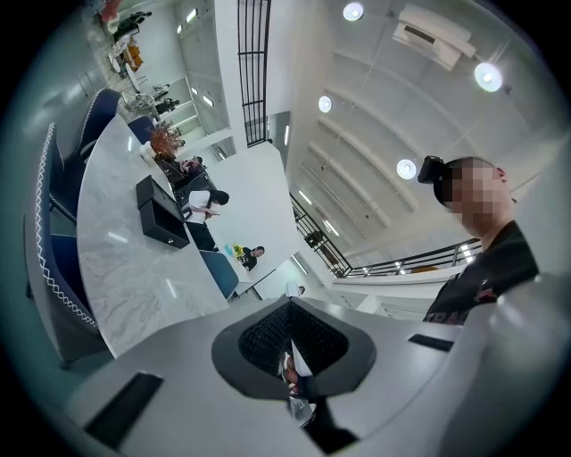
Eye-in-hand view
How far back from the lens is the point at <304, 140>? roughly 5.26m
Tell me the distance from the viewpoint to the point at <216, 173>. roughly 3.38m
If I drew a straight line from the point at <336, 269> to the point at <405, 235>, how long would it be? roughly 2.73m
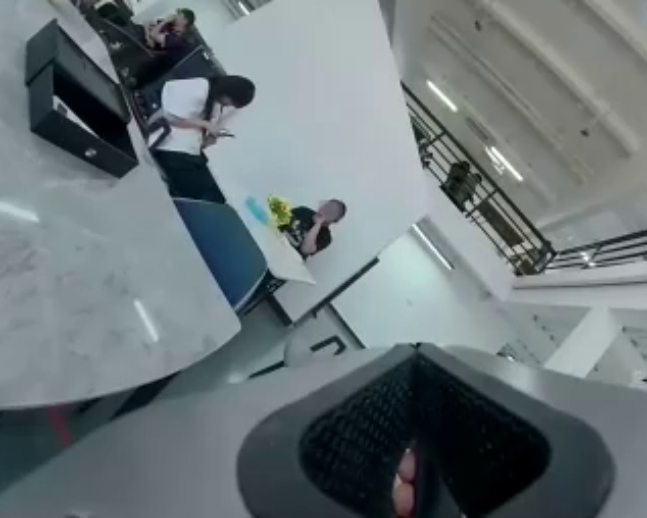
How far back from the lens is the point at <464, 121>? roughly 5.41m
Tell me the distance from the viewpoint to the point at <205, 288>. roughly 0.72m
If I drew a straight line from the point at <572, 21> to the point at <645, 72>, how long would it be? roughly 1.31m
